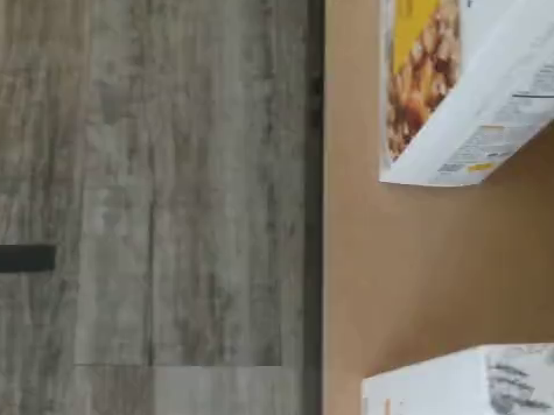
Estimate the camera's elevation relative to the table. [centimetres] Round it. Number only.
39

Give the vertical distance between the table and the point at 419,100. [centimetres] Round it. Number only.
8

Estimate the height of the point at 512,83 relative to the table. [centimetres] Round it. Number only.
13

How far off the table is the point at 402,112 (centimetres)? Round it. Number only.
6

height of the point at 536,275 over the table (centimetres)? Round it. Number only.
0

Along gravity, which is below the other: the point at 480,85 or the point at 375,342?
point at 375,342

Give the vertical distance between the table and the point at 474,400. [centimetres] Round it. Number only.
17

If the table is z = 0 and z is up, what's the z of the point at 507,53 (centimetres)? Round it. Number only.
15

